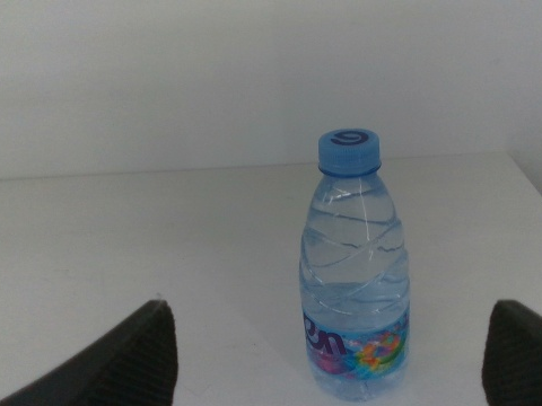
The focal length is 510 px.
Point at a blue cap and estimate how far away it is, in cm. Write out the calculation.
Position in the image: (350, 144)
Edge pixels: (318, 152), (378, 152)
Size in the image = 378 - 318 = 60 px
Real size ≈ 2.9 cm
Depth = focal length * real size / size in the image = 510 * 2.9 / 60 = 24.6 cm
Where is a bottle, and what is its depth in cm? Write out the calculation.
Position in the image: (355, 259)
Edge pixels: (299, 264), (408, 264)
Size in the image = 408 - 299 = 109 px
Real size ≈ 6.1 cm
Depth = focal length * real size / size in the image = 510 * 6.1 / 109 = 28.5 cm
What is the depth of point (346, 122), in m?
0.63
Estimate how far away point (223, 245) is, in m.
0.49
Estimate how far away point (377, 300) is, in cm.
27.7
